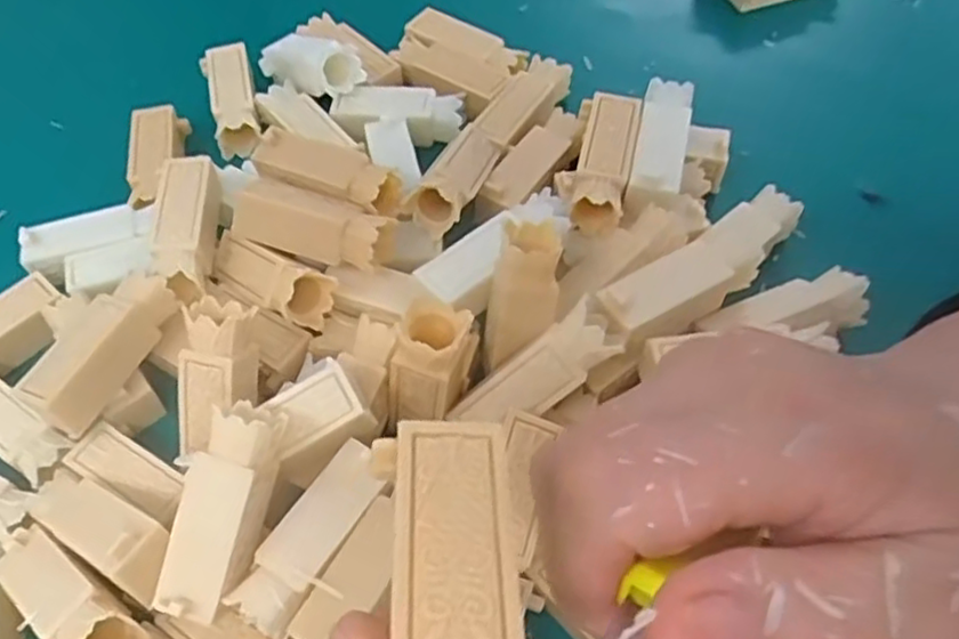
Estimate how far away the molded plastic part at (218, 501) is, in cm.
22.2
